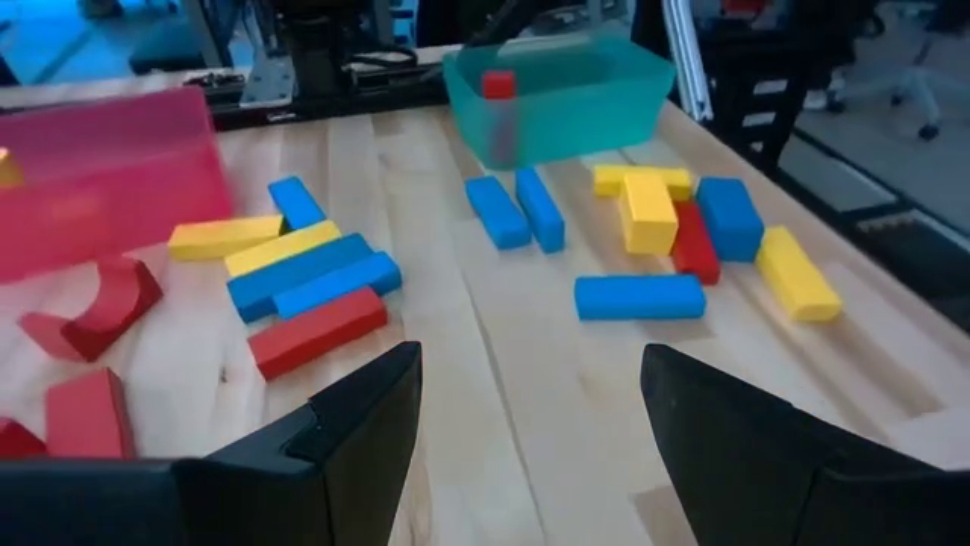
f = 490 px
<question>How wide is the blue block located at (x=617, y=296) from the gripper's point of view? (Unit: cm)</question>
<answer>2.6</answer>
